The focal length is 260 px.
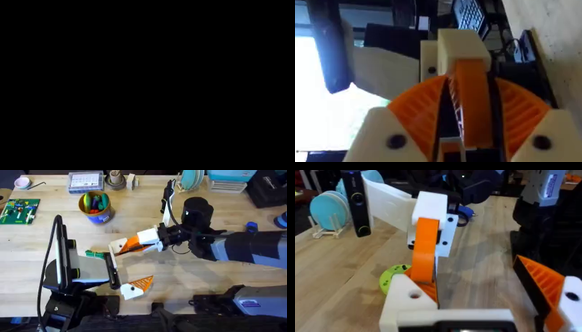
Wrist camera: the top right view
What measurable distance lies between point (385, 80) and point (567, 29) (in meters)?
0.248

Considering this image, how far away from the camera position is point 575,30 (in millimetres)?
326

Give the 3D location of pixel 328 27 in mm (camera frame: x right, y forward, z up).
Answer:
(-112, 282, 55)

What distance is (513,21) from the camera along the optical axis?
55.9 cm

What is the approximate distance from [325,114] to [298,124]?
0.782ft

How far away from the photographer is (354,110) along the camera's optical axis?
9.186ft

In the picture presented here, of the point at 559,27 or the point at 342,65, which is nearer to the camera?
the point at 342,65

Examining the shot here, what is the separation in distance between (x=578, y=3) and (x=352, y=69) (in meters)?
0.288

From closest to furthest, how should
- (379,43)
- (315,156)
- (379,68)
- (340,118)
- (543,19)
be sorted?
(379,68) < (379,43) < (543,19) < (315,156) < (340,118)

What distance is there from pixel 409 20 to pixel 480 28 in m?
1.121

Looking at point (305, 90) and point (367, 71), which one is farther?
point (305, 90)

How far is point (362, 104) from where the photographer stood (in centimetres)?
286.3

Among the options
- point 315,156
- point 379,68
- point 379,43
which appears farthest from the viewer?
point 315,156

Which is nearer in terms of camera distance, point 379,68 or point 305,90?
point 379,68

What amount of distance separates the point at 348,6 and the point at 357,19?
0.183 m

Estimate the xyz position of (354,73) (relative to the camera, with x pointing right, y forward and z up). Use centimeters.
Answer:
(-9.4, 31.0, 0.9)

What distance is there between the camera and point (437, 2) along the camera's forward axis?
1699 mm

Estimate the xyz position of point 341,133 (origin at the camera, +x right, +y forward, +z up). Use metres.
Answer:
(-0.906, 2.605, -0.494)

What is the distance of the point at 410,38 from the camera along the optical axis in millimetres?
348

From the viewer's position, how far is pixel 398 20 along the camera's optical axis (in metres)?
1.748

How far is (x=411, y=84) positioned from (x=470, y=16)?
0.543m

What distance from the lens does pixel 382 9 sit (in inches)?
127.84

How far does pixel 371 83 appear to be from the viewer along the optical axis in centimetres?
30.5
